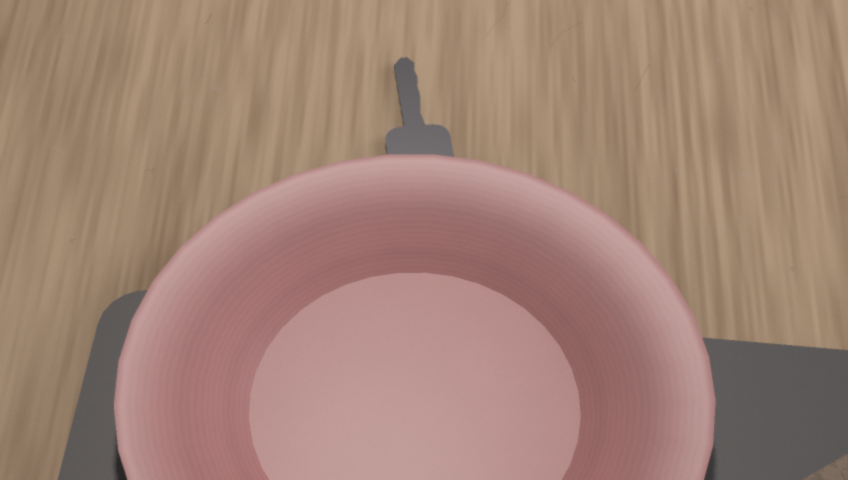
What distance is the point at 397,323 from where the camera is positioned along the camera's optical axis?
520 millimetres

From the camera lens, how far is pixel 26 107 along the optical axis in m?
0.579

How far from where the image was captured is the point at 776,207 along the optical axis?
55.8 cm

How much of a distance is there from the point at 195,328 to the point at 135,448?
4.6 cm

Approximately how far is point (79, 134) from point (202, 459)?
14.4 cm

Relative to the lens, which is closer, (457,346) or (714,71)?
(457,346)

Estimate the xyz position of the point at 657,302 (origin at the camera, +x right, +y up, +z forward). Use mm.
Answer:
(71, -19, 513)

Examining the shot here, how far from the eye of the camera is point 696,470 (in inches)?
18.71

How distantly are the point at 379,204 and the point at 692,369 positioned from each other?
0.113m

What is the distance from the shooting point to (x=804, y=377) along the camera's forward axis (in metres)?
0.516

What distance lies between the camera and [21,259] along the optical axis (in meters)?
0.539

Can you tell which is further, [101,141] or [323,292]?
[101,141]

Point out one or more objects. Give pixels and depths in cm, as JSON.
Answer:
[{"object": "key", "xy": [413, 120], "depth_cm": 57.5}]

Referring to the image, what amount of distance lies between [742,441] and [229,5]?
24.5cm

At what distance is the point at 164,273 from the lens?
0.514m

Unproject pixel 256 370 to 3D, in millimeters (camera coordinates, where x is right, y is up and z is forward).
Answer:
(-50, -39, 509)

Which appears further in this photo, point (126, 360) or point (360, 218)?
point (360, 218)

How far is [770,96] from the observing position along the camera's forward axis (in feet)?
1.932
